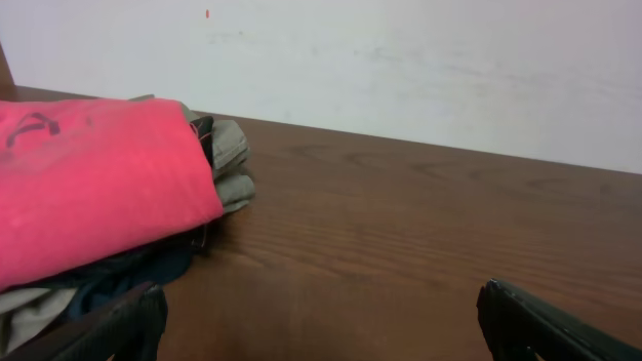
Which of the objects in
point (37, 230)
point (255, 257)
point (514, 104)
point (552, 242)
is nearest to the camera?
point (37, 230)

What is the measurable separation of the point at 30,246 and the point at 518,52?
0.635 m

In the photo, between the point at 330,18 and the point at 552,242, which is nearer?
the point at 552,242

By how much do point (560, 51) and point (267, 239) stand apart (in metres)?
0.541

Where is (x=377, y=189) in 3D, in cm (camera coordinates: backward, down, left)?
(-45.8, 1.2, -7.8)

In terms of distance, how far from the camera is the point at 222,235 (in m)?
0.345

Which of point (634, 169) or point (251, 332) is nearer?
point (251, 332)

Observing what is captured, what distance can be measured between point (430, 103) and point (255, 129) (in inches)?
11.88

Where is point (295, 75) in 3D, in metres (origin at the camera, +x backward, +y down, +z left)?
(-0.559, -0.176, 0.042)

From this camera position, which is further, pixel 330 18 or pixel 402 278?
pixel 330 18

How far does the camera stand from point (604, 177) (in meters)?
0.593

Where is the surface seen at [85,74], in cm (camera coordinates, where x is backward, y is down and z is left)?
(-57.6, -18.5, 40.9)

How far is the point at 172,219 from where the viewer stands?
22.7cm

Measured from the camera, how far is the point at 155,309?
0.298ft

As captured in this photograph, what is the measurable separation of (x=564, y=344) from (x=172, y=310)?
272 mm

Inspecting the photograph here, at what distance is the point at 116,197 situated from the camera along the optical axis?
8.24 inches

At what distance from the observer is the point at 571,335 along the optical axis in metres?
0.062

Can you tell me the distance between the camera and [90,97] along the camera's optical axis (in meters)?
0.591

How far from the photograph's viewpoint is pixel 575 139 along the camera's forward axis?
1.935 feet

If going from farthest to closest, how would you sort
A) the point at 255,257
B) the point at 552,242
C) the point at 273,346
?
the point at 552,242
the point at 255,257
the point at 273,346

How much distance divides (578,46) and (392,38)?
29.5 centimetres

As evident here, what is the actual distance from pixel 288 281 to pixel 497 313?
240 millimetres

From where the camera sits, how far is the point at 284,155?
504 mm
